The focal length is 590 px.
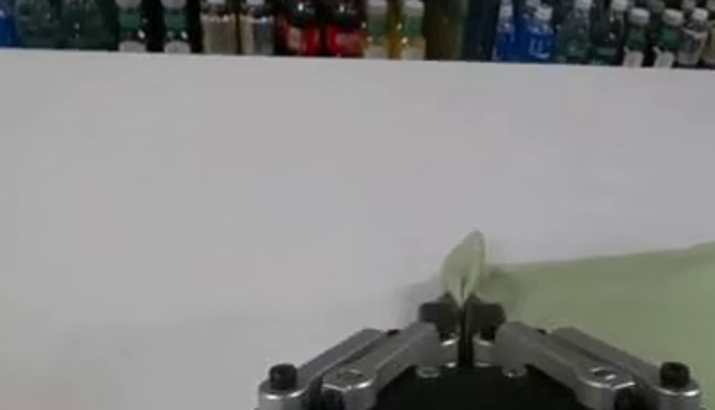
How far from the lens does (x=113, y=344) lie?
21.7 cm

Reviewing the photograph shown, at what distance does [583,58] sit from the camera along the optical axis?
1.182m

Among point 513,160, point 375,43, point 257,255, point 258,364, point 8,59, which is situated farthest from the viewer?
point 375,43

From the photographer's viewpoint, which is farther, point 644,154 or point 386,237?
point 644,154

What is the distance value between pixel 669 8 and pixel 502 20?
0.423 meters

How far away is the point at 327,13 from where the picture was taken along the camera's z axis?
1089mm

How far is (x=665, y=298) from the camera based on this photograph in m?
0.245

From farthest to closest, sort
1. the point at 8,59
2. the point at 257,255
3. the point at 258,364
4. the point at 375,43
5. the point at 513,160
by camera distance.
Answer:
1. the point at 375,43
2. the point at 8,59
3. the point at 513,160
4. the point at 257,255
5. the point at 258,364

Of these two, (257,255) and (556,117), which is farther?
(556,117)

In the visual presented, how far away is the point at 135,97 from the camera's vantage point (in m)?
0.341

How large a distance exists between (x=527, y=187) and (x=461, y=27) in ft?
2.614

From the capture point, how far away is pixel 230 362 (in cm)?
21.3

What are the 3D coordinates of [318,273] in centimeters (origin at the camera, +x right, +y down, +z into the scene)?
(-1.5, 2.7, 24.7)

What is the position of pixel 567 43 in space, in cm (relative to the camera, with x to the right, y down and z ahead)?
(43.1, -33.1, 115.9)

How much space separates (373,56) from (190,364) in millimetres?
990

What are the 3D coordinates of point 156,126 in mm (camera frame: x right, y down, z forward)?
(-104, -42, 321)

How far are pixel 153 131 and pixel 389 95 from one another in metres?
0.136

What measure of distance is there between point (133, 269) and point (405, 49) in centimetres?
97.1

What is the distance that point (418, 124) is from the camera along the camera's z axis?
339mm

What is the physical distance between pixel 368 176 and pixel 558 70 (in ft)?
0.632

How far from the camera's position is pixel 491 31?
1038mm

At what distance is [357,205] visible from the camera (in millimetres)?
281

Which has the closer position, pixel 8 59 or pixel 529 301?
pixel 529 301
